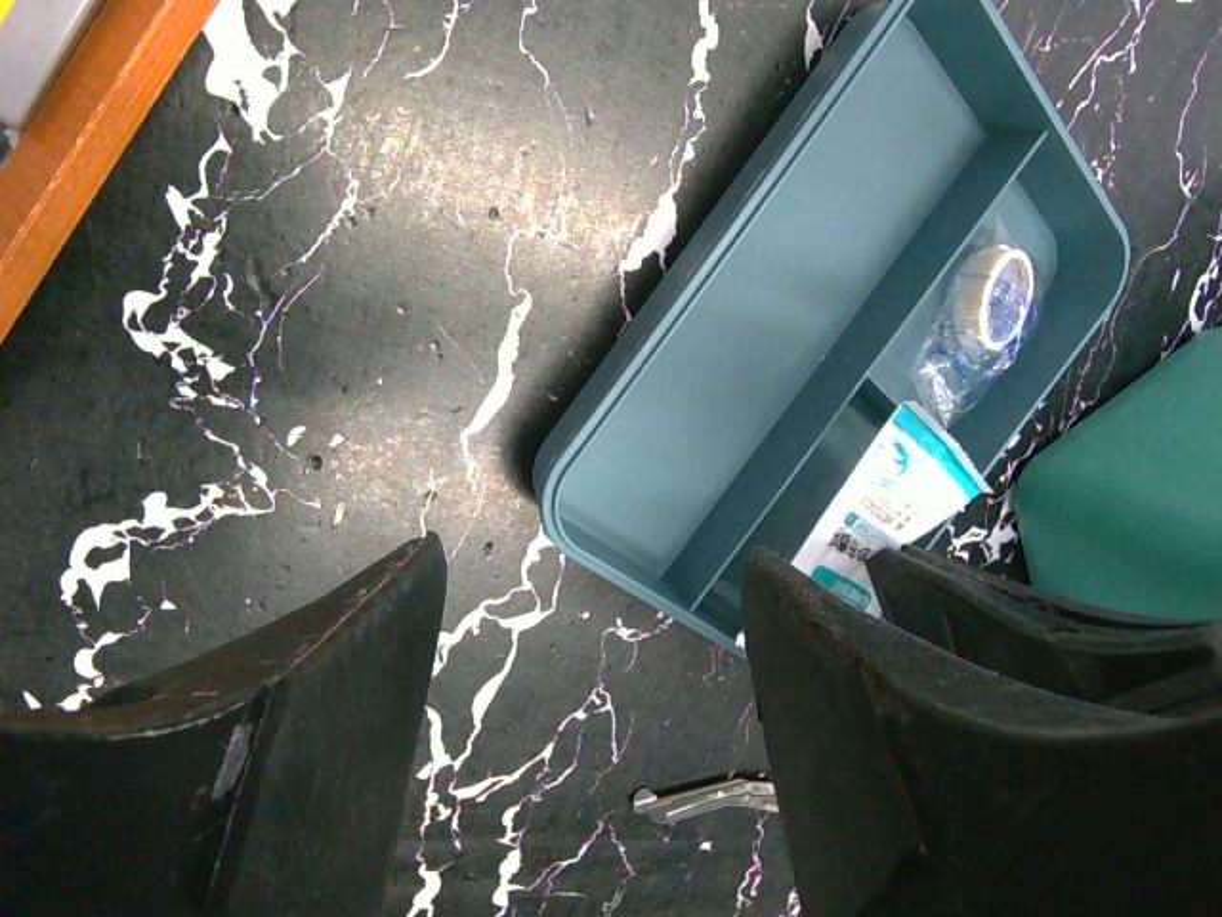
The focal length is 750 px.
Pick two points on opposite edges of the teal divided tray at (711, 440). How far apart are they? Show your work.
Physical size ≈ 21.0 cm
Opposite edges: (658, 608), (1038, 84)
Size in the image = sqrt((1038 - 658)^2 + (608 - 84)^2) = 647 px
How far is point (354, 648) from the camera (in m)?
0.098
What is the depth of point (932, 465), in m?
0.259
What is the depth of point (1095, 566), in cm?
31.9
